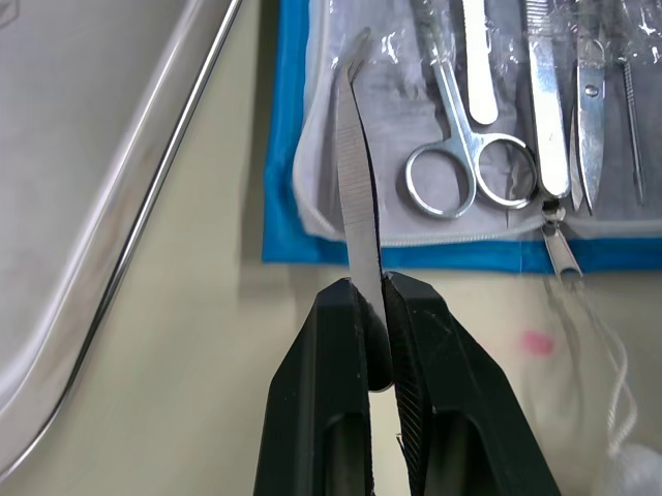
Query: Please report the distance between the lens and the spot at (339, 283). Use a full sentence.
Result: The picture puts the spot at (339, 283) at a depth of 3.4 inches.
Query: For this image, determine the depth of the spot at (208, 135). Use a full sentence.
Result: Looking through the camera, the spot at (208, 135) is about 5.5 inches away.
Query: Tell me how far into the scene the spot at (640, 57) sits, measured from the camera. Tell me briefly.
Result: The spot at (640, 57) is at a depth of 5.8 inches.
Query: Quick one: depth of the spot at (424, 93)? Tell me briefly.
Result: The spot at (424, 93) is at a depth of 5.6 inches.
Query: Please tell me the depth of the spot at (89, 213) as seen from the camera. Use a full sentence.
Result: In camera coordinates, the spot at (89, 213) has a depth of 5.3 inches.
